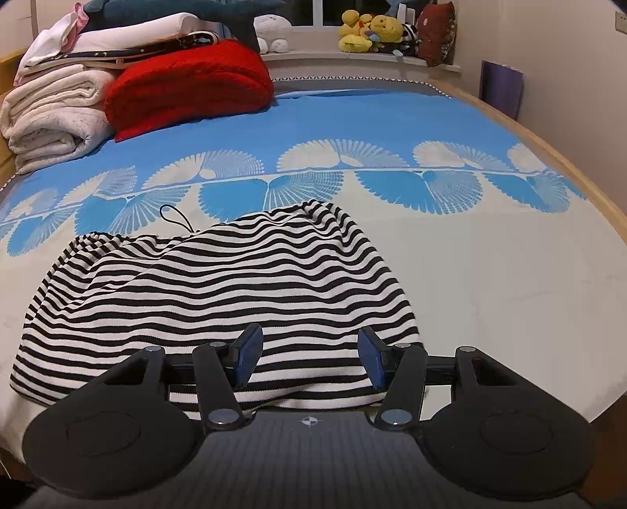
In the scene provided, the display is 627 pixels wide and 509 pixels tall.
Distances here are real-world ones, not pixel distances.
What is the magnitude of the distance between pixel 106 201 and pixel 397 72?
1.301m

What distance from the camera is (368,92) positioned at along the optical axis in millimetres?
945

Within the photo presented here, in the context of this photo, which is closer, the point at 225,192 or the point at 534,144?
the point at 225,192

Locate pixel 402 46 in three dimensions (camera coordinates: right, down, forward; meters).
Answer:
(0.437, -1.078, 1.092)

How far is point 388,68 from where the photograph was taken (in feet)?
3.625

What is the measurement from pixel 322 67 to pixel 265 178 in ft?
3.089

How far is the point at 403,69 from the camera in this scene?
3.627ft

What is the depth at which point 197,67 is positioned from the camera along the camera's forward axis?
2.143 feet

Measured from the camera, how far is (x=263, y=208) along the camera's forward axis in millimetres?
455

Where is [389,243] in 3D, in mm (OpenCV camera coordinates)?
(105, -31, 395)

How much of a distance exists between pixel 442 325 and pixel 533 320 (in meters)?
0.137

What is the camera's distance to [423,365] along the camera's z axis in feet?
0.262

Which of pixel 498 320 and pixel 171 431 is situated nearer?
pixel 171 431

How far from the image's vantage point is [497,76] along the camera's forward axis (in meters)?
0.856

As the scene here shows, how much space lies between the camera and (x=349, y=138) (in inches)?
25.19

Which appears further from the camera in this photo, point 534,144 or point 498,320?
point 534,144

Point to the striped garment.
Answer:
[220, 297]

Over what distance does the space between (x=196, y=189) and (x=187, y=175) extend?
7.4 cm

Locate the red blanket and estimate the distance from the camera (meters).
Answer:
(188, 82), 0.679 meters

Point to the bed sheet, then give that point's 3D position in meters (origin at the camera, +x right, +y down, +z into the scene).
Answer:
(392, 117), at (0.231, -0.438, 0.761)
